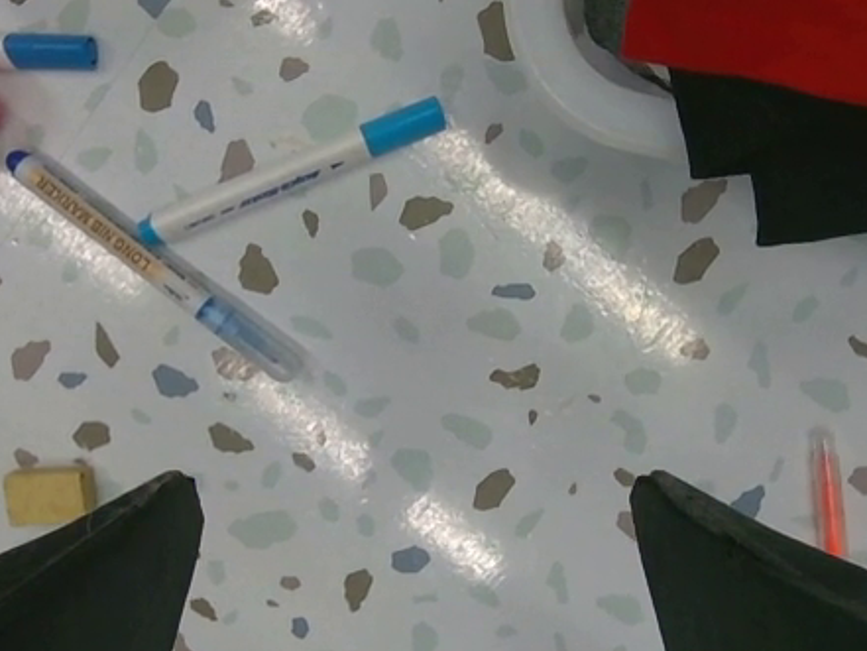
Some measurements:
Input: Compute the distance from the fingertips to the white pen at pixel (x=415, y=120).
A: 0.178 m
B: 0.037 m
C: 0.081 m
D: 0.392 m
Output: A
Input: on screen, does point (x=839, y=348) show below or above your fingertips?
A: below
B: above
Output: B
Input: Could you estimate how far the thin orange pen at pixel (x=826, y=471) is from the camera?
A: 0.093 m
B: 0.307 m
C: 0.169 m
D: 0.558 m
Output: B
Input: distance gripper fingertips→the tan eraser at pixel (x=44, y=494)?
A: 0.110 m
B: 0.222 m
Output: B
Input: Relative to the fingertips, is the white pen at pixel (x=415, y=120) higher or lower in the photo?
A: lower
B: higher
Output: B
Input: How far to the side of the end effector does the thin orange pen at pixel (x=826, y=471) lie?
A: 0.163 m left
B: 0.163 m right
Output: B
